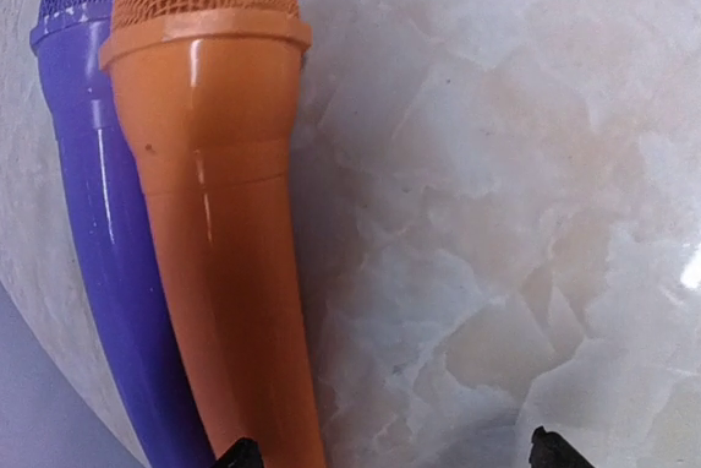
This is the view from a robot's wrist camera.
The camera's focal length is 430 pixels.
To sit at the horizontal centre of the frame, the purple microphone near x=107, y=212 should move right.
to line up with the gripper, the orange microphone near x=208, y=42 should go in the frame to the right.
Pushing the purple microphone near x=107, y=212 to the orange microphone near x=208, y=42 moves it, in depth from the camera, closer
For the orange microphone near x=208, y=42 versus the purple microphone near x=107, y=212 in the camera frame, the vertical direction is up.
